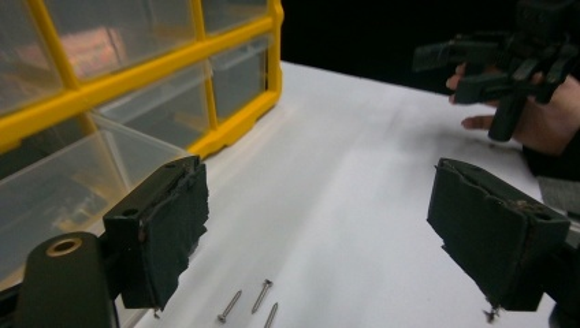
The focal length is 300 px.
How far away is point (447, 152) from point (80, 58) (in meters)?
0.370

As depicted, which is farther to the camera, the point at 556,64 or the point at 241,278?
the point at 556,64

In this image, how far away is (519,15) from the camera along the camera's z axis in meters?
0.292

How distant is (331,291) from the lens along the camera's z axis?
0.216 meters

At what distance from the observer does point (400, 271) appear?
23.1 cm

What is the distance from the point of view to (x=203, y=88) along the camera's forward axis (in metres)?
0.297

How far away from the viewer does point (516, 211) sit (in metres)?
0.067

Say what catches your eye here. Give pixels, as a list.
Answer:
- clear plastic drawer (60,185)

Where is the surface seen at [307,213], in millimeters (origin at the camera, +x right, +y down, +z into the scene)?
(16, 46, 274)

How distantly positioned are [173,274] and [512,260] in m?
0.082

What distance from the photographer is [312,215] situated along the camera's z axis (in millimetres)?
273

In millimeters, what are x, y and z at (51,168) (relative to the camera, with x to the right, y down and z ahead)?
(-136, 3, 168)

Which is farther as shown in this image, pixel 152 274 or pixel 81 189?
pixel 81 189

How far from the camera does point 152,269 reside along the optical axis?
6.7 centimetres

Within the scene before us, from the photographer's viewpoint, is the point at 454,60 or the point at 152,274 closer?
the point at 152,274

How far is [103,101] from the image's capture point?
0.201 metres

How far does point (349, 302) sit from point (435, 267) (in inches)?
3.14

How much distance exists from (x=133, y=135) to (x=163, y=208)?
135 millimetres
